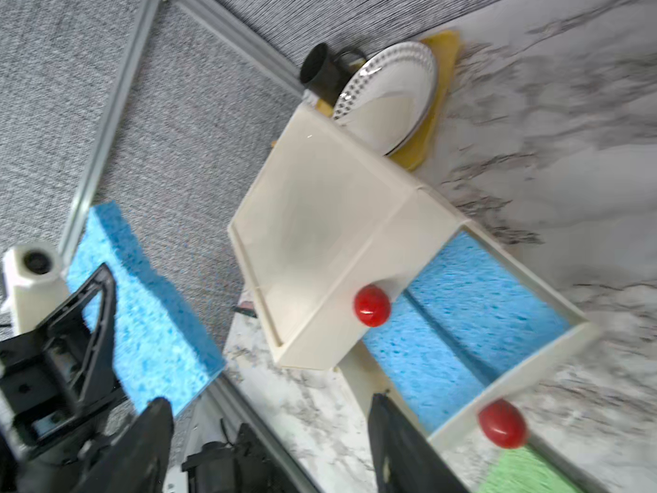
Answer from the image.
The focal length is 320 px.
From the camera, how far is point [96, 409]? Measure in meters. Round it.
Approx. 0.18 m.
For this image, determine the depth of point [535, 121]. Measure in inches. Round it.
Approx. 17 in.
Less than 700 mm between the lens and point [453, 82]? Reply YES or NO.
YES.
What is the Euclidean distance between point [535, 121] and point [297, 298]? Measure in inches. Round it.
Approx. 14 in.
